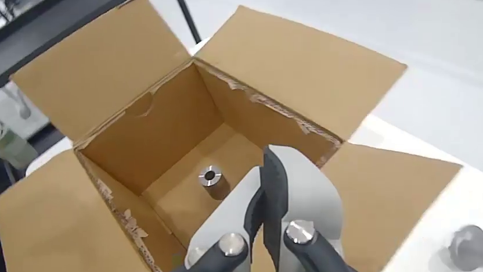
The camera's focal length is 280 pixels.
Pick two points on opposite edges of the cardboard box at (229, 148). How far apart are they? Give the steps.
Physical size ≈ 49.8 cm
Edges: (3, 249), (402, 72)
Size in the image = sqrt((402 - 3)^2 + (249 - 72)^2) = 436 px
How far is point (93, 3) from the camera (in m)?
0.726
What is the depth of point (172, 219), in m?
0.471
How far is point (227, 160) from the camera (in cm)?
51.6
